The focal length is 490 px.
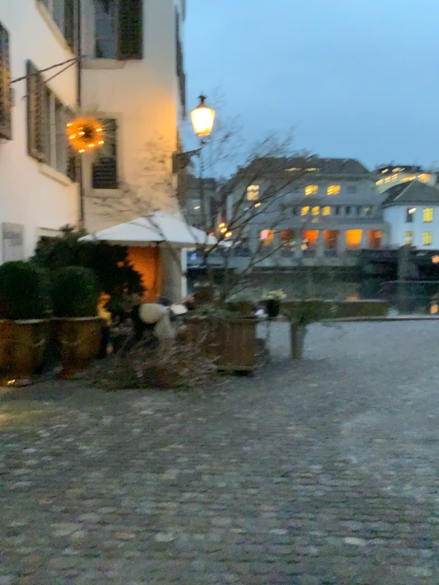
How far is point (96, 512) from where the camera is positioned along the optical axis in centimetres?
260

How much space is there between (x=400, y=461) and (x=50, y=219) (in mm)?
2888

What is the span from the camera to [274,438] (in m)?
3.91

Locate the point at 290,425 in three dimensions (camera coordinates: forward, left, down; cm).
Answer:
(428, -63, 122)

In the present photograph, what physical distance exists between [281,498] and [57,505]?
4.16ft

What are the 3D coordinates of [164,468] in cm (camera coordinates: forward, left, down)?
(323, 36, 122)

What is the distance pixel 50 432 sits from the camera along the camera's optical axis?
152 inches

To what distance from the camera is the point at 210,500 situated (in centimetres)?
280

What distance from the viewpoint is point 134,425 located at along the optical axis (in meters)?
4.13

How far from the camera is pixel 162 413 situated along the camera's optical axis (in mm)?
4508

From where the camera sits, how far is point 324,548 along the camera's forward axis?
2326 mm

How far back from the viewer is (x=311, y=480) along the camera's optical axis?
3.13m

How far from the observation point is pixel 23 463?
3191 millimetres

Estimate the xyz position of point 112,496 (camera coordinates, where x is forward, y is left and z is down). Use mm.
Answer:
(2799, 614, 1210)
